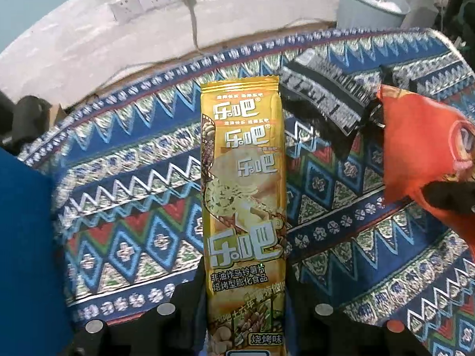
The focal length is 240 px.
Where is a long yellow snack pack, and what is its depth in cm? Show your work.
Position in the image: (243, 167)
Endpoints: (205, 263), (285, 262)
Apparent span = sqrt((285 - 205)**2 + (263 - 262)**2) = 80 px
Real span ~ 3.1 cm
Distance = focal length * real span / apparent span = 240 * 3.1 / 80 = 9.3 cm
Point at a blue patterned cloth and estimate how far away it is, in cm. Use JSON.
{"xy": [122, 158], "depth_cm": 20.1}
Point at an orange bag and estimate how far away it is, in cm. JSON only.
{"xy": [432, 142], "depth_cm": 8.7}
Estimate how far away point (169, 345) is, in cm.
6.5
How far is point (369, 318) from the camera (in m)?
0.156
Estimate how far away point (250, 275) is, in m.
0.090
